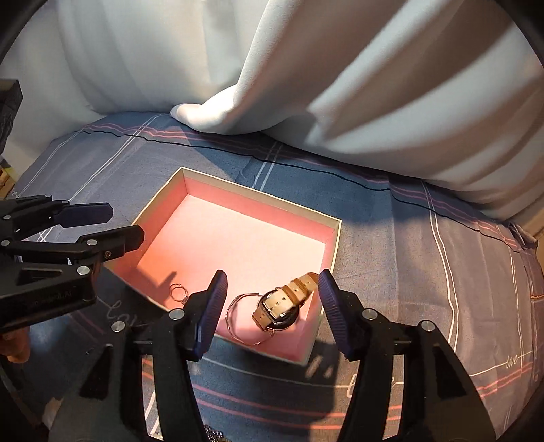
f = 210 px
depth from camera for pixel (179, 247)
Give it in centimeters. 22.4 centimeters.
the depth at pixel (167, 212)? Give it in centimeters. 23.5 centimeters.
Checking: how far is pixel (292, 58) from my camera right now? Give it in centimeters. 14.5 centimeters.
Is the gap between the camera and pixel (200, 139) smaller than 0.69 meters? Yes.
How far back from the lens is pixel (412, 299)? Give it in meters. 0.190 meters.
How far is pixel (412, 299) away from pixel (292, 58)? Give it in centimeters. 28.0 centimeters.
